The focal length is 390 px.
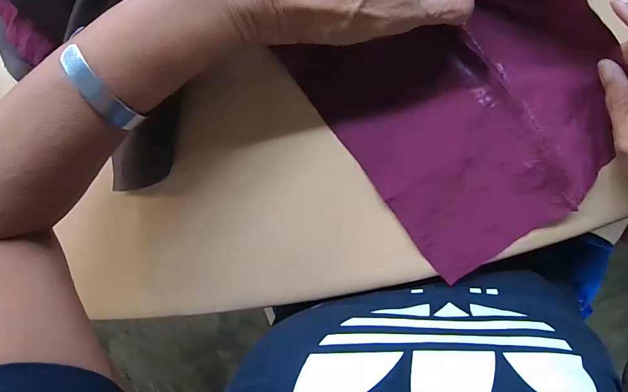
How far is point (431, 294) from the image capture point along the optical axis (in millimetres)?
237

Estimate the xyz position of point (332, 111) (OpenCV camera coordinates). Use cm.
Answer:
(1.0, -4.7, 21.5)

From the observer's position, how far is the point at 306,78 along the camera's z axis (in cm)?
20.8

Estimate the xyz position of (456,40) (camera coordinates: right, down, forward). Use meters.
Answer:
(0.076, -0.084, 0.189)

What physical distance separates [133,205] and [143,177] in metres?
0.025

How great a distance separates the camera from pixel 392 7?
14.9cm

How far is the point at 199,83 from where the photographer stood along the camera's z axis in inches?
8.39

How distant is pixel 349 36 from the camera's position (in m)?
0.164

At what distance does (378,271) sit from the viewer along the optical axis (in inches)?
9.73

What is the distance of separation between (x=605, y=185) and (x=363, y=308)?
0.175 metres

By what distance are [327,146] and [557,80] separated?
14.0cm

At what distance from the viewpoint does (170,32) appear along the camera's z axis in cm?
14.1

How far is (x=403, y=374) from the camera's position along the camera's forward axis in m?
0.188

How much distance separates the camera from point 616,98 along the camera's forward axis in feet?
0.540

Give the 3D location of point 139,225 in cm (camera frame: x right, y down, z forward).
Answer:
(-12.3, 2.3, 25.6)
